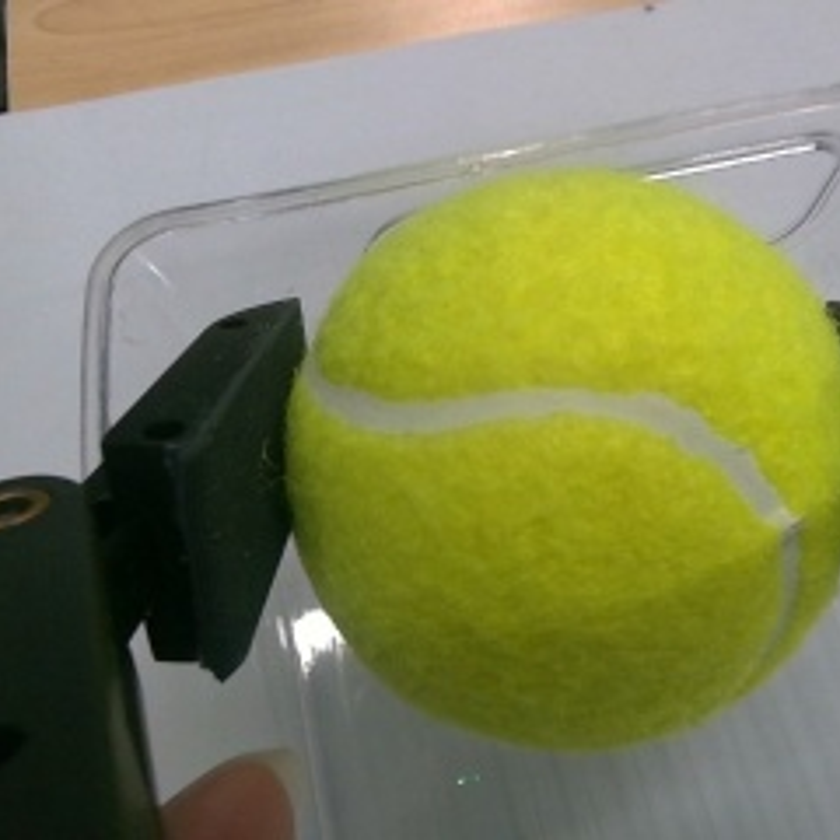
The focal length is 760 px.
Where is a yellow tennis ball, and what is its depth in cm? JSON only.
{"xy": [575, 460], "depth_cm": 7.5}
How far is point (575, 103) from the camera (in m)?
0.219
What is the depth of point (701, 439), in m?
0.076
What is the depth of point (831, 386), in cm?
8.5
